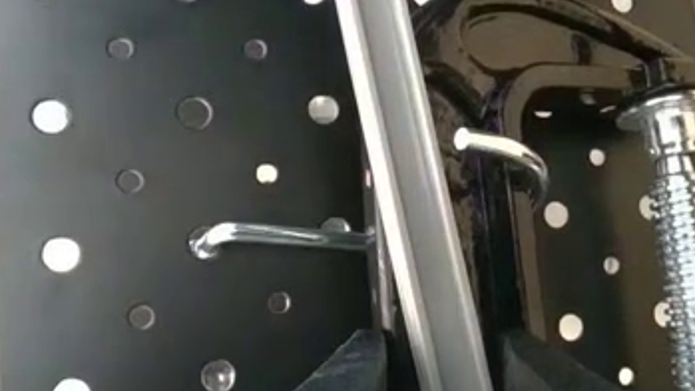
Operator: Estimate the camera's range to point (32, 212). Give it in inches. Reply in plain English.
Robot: The camera is 5.0 inches from point (32, 212).
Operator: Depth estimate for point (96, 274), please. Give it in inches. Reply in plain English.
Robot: 4.9 inches, roughly.
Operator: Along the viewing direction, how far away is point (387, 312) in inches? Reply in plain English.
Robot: Point (387, 312) sits about 4.1 inches away.
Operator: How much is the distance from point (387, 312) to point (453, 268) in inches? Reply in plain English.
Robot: Best guess: 0.5 inches.
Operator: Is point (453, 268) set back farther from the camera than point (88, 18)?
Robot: No
